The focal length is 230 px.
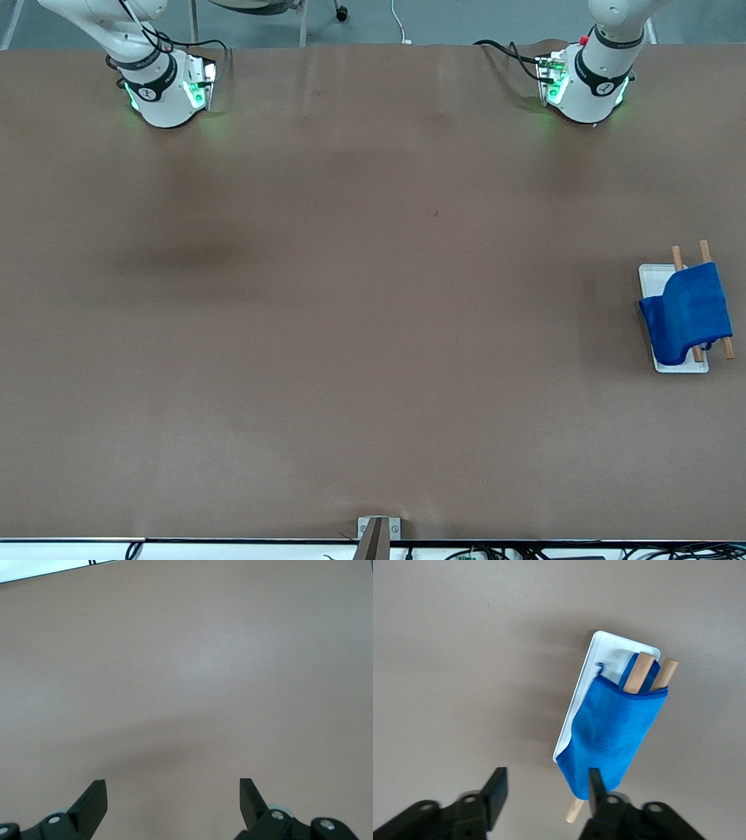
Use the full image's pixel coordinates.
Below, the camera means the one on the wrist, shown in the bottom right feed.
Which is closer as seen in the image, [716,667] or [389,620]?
[389,620]

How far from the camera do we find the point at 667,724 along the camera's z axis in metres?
0.40

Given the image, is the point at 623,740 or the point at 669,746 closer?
the point at 623,740

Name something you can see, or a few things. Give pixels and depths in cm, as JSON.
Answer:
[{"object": "towel", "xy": [615, 729], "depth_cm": 25.5}, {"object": "bars", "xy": [641, 671], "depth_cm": 22.3}]

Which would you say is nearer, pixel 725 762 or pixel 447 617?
pixel 447 617

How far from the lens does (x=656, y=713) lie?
0.26m

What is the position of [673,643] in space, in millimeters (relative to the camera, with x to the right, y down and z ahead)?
(175, -92, 350)

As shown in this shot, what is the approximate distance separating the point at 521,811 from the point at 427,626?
389 mm

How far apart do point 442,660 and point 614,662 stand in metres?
0.27

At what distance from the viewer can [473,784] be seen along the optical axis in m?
0.45

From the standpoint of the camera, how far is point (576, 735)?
11.95 inches

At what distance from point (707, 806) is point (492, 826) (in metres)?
0.51

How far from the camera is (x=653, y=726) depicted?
402 millimetres

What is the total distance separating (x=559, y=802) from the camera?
46.5cm

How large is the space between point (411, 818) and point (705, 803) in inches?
21.37

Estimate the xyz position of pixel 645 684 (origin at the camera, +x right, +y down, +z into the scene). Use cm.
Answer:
(10.0, -2.2, 26.9)

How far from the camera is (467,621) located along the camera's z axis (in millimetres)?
338

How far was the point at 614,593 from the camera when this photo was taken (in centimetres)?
32.4
